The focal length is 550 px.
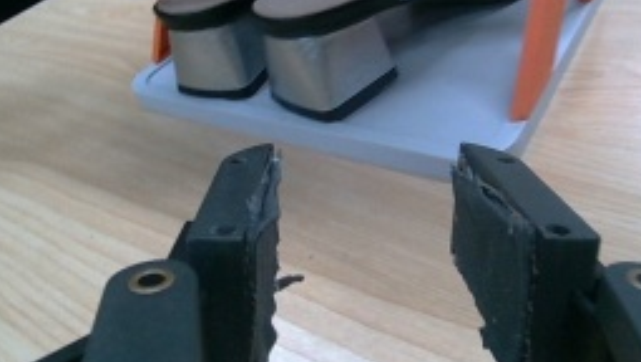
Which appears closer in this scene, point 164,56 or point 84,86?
point 164,56

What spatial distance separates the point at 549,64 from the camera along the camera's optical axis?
23.2cm

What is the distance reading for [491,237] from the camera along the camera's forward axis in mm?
88

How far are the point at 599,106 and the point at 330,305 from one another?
0.485 ft

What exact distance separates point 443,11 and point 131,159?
0.20 metres

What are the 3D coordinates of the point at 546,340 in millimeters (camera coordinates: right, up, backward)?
(32, -23, -79)

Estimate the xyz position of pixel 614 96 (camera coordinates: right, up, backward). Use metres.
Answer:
(0.131, 0.038, -0.240)

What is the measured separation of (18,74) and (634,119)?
42.5cm

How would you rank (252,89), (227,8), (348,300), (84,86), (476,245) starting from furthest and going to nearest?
(84,86) > (252,89) > (227,8) > (348,300) > (476,245)

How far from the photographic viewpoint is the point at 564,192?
0.680 ft

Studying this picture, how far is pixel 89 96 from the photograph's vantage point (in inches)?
14.43

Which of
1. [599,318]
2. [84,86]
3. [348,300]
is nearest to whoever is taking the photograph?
[599,318]

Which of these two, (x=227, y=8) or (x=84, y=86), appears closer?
(x=227, y=8)

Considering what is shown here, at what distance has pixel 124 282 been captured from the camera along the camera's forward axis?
0.233ft

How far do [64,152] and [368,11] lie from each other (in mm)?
198

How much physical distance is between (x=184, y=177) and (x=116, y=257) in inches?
2.06

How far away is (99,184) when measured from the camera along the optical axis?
0.937 feet

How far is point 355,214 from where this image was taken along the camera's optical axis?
0.736ft

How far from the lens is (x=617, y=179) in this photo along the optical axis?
0.675ft

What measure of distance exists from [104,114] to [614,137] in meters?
0.28

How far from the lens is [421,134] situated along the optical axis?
0.774 feet

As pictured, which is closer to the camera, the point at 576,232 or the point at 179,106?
the point at 576,232

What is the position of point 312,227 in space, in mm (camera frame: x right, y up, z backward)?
(-3, -19, -226)
